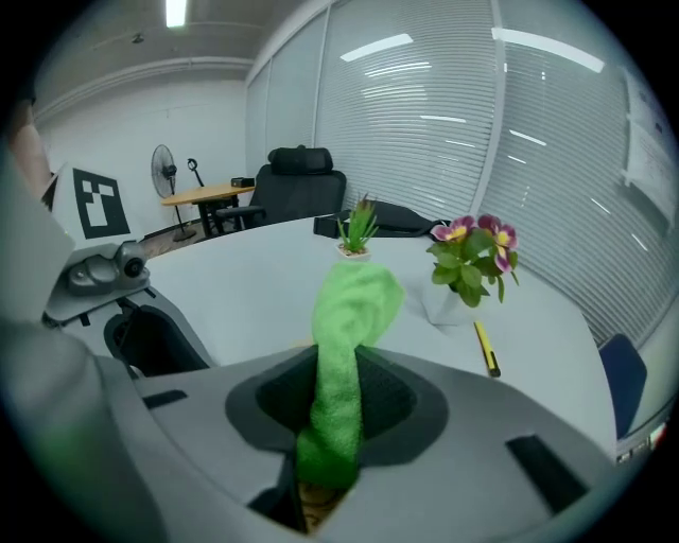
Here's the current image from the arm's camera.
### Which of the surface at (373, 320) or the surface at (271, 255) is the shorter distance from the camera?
the surface at (373, 320)

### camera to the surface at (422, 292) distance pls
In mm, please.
237 mm

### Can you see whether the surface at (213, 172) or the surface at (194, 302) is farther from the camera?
the surface at (213, 172)

